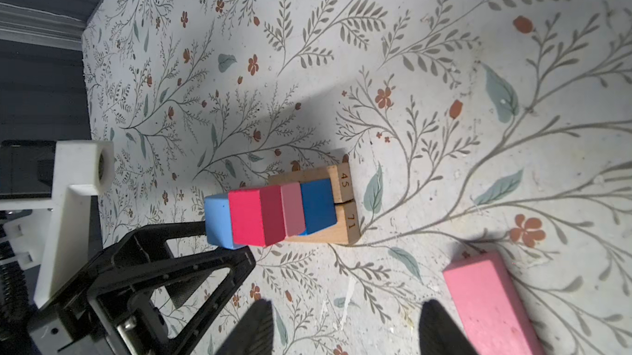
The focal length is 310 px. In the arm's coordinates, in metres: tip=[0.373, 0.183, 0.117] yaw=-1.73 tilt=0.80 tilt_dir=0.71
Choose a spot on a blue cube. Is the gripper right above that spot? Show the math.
Blue cube: at (318, 200)
Going straight down, the gripper lands at: (458, 234)
Gap right in the picture ~ -0.080 m
Gap up in the picture ~ 0.015 m
Picture right, in the arm's axes = (cos(yaw), sin(yaw)) = (cos(-1.73), sin(-1.73)) = (-0.159, -0.987)
Picture up, in the arm's axes = (-sin(yaw), cos(yaw)) = (0.987, -0.159)
Move = gap right * picture right + gap up * picture up = -0.080 * (-0.159, -0.987) + 0.015 * (0.987, -0.159) = (0.028, 0.077) m
Target = tip + move = (0.373, 0.183) + (0.028, 0.077) = (0.401, 0.260) m
Length of the move = sqrt(0.028**2 + 0.077**2) = 0.082 m
Lined up (within 0.02 m)? 0.082 >= 0.02, so no
